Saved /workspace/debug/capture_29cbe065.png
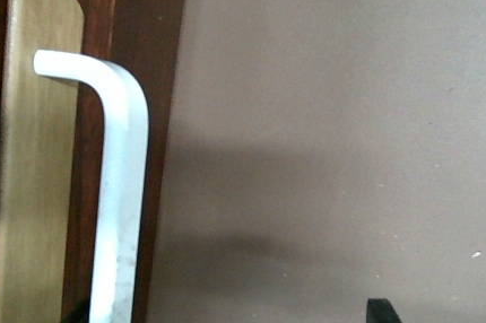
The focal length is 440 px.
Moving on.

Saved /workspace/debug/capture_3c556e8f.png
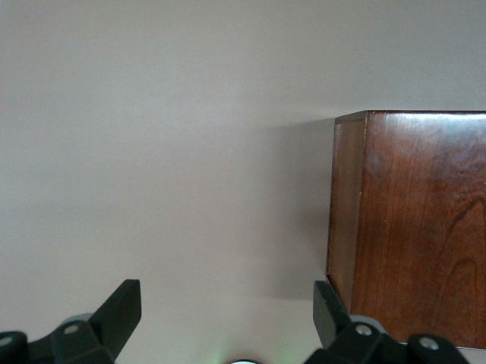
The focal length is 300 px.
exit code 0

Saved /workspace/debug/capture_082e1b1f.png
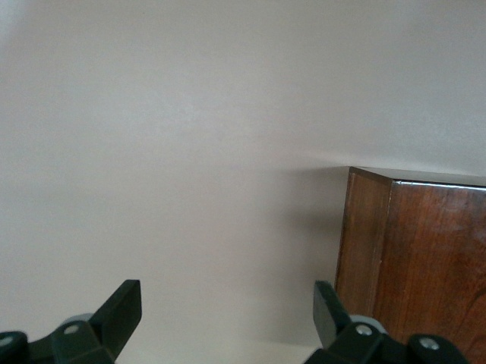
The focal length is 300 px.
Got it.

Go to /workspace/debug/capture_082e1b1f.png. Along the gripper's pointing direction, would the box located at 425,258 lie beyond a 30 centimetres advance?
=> no
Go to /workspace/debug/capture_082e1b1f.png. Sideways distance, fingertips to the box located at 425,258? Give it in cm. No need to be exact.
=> right: 25
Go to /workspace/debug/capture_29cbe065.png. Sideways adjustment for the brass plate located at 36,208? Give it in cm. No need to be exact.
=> left: 7
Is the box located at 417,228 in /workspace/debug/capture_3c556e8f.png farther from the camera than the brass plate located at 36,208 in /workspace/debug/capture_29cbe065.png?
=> yes
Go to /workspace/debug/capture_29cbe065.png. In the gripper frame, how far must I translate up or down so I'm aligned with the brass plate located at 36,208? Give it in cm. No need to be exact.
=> up: 4
